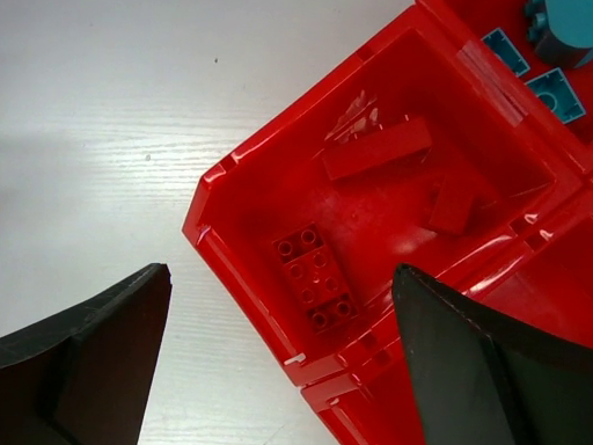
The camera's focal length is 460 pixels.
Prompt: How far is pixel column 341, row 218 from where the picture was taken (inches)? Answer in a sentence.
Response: It's 11.7 inches away.

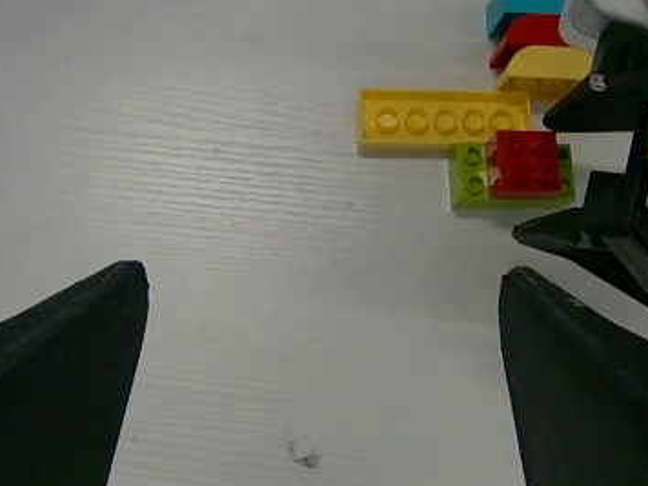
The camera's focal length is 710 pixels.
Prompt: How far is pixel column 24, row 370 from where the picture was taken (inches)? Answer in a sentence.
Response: It's 3.8 inches away.

